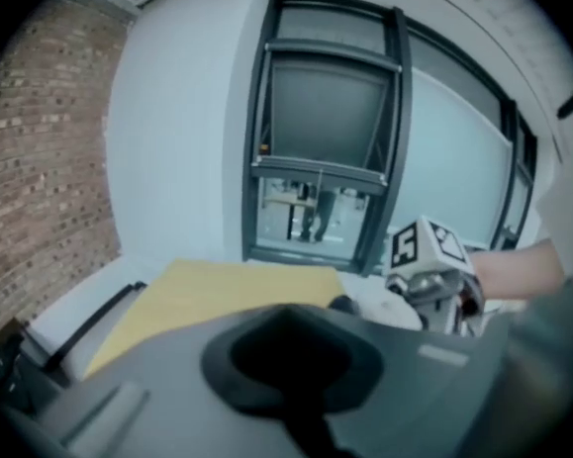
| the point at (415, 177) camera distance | 80.8 centimetres |
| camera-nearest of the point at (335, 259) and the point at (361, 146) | The point at (361, 146) |
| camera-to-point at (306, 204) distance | 118.4 centimetres |
